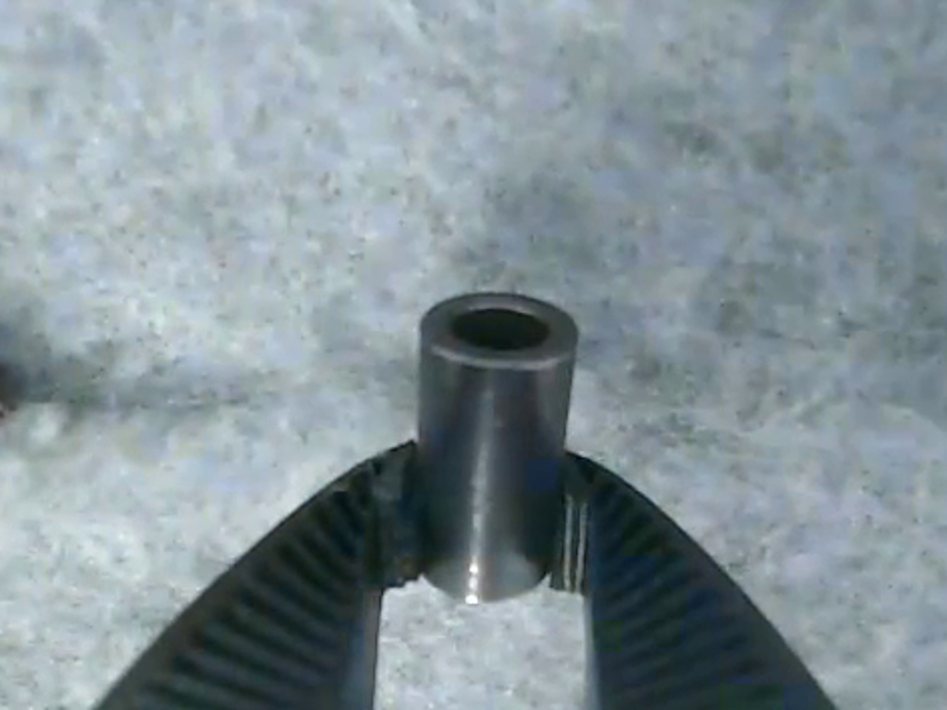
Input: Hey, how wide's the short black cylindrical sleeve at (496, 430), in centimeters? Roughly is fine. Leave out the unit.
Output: 2
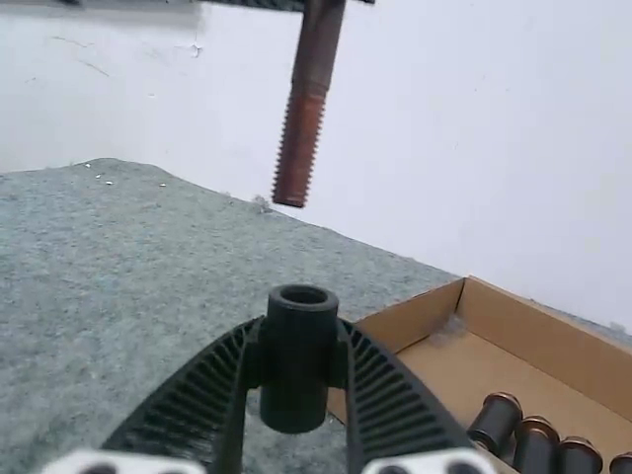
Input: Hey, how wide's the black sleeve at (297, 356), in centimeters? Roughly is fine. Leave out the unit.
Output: 2
